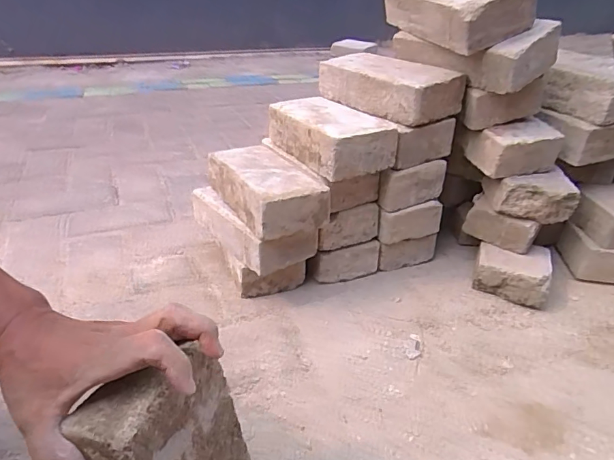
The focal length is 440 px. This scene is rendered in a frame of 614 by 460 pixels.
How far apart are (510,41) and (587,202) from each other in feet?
0.990

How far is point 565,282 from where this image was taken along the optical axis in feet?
2.443

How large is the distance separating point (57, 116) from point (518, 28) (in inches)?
55.42

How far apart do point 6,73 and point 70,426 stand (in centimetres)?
221.1

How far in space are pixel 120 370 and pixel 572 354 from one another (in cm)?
59.1

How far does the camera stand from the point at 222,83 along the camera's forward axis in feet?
6.057

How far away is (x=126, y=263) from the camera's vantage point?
2.432 ft

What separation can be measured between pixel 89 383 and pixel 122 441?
0.142 feet

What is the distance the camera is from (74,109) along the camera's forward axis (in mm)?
1516

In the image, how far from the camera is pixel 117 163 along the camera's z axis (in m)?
1.109

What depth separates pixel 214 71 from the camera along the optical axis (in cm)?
219.1

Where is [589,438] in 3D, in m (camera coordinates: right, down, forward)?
(0.311, 0.231, 0.512)

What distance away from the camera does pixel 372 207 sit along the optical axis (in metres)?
0.687

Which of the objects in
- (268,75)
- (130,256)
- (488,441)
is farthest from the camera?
(268,75)

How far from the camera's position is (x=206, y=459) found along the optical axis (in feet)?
1.070

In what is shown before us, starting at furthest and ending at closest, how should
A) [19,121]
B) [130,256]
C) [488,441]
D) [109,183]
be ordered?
[19,121] → [109,183] → [130,256] → [488,441]

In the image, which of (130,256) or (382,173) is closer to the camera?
(382,173)

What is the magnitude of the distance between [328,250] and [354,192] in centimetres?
9.8

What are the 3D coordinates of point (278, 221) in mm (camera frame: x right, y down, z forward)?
(-38, -11, 582)

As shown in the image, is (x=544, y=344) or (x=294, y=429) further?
(x=544, y=344)

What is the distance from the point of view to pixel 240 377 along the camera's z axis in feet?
1.831

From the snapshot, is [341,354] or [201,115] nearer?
[341,354]

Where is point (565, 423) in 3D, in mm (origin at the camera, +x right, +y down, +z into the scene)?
(293, 221, 526)
